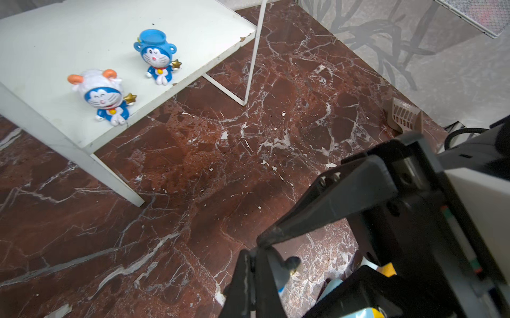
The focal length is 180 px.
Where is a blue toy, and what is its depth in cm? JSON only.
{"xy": [156, 51], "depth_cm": 17.4}
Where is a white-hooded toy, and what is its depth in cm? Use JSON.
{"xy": [98, 86], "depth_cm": 14.2}
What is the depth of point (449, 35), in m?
0.50
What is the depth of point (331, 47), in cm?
61.0
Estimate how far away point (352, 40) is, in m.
0.68
